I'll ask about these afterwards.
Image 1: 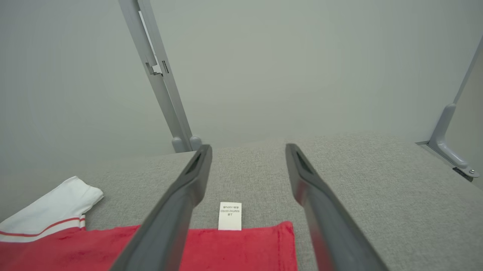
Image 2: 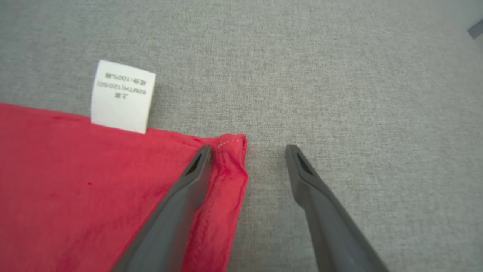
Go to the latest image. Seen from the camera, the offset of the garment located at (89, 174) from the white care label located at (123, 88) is 15 millimeters left, 43 millimeters down and 4 millimeters back.
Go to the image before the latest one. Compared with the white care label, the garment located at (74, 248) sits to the left in the photo.
